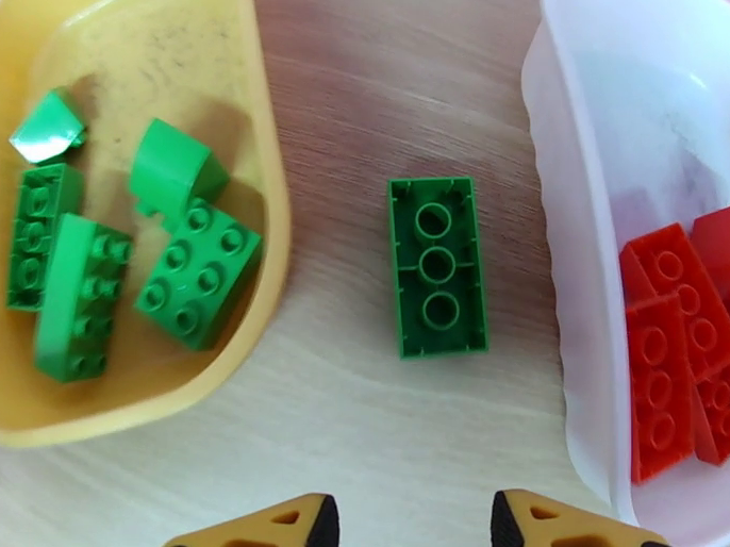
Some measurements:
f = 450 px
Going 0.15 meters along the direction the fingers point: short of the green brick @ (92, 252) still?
nope
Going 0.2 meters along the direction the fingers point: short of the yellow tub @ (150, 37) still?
nope
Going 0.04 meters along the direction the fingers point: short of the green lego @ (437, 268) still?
yep
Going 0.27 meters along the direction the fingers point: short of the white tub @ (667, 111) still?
nope
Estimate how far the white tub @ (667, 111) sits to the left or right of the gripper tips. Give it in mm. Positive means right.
140
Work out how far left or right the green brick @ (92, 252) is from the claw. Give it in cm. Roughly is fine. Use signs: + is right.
-12
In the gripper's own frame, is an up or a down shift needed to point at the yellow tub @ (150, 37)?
up
